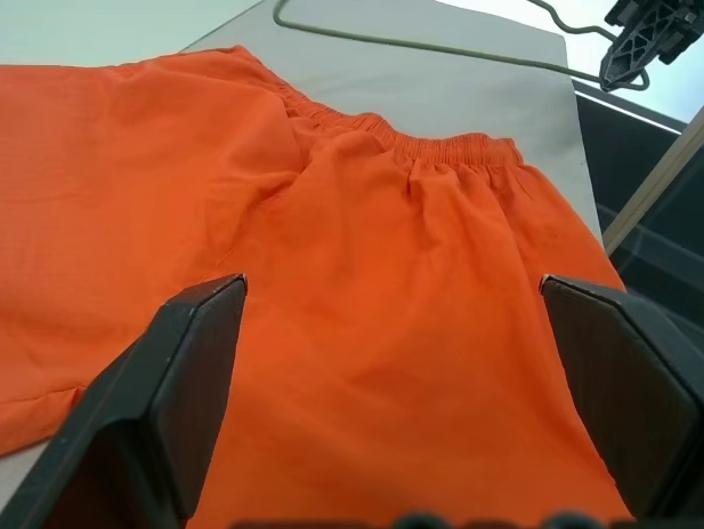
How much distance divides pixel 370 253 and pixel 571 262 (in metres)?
0.123

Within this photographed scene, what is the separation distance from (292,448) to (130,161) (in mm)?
216

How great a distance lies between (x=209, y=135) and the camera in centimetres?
31.0

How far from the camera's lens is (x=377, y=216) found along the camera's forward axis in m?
0.285

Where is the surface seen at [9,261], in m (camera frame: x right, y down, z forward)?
(-0.174, -0.002, 0.226)

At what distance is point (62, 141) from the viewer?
0.955ft

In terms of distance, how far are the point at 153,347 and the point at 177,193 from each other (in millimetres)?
221

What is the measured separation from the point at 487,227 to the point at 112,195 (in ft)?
0.739

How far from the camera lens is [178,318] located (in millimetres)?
73

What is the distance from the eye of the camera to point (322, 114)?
0.369m

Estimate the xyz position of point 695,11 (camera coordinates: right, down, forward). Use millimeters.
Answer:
(238, -175, 308)

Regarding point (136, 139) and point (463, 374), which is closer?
point (463, 374)

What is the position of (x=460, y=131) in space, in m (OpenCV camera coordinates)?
(0.097, -0.118, 0.399)

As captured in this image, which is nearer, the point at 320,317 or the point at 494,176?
the point at 320,317

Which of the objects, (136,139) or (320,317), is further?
(136,139)

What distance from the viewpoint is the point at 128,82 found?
1.060ft

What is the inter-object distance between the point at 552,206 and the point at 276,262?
0.194 meters

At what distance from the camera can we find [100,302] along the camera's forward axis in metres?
0.216

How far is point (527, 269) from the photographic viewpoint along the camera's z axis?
0.871 ft

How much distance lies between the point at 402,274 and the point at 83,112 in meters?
0.249

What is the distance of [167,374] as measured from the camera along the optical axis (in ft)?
0.207
